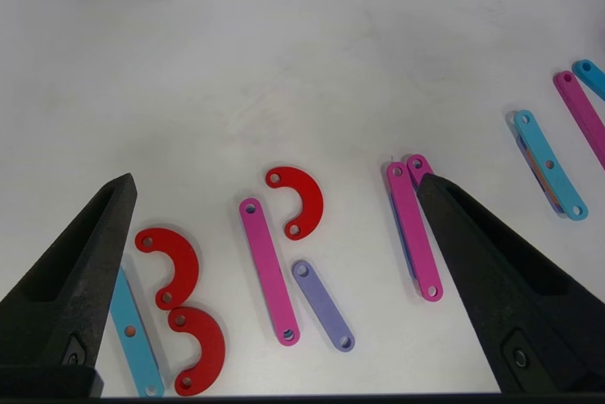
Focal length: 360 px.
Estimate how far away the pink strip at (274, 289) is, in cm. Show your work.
Real size: about 13.2 cm
Edges: (247, 198), (291, 345)
Size in pixels = sqrt((291 - 247)^2 + (345 - 198)^2) = 153 px
Distance = focal length * real size / size in pixels = 360 * 13.2 / 153 = 31.1 cm
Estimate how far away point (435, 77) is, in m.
0.371
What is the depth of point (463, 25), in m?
0.385
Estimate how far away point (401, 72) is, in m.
0.368
